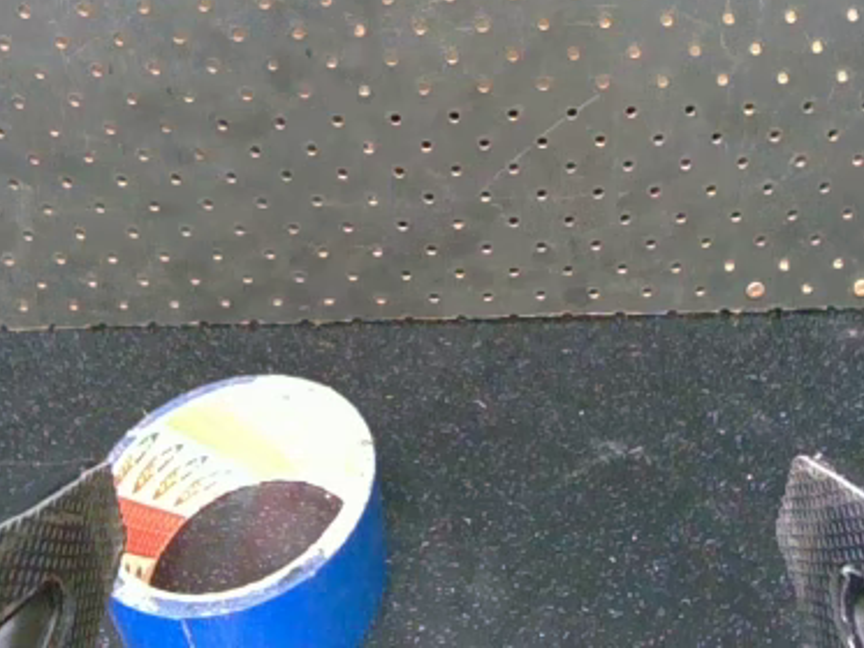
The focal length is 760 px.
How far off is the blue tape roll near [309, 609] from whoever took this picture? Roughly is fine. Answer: Approx. 8 inches
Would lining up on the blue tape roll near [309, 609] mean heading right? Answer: No
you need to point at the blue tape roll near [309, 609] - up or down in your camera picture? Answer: Down
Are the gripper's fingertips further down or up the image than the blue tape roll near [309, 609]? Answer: Up
